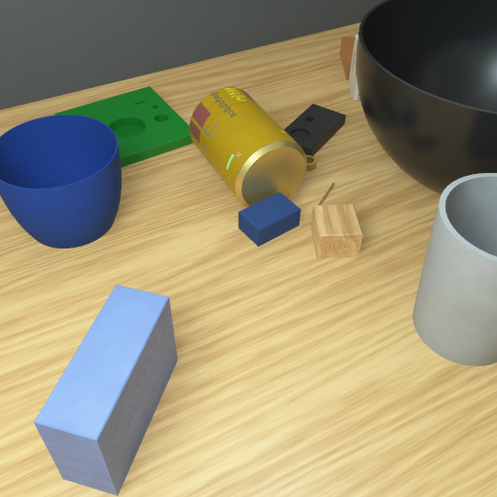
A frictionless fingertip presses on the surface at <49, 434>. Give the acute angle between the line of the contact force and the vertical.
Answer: approx. 90°
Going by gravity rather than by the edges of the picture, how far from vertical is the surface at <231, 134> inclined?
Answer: approx. 53°
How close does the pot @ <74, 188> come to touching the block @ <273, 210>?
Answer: approx. 10.5 cm
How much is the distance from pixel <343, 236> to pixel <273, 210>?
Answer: approx. 6.8 cm
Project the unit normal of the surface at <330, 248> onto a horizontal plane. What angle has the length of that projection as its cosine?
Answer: approx. 0°
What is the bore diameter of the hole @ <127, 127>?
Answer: approx. 4.0 cm
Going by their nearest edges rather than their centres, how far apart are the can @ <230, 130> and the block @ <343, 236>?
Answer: approx. 3.8 cm
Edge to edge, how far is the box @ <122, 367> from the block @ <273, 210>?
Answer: approx. 13.3 cm
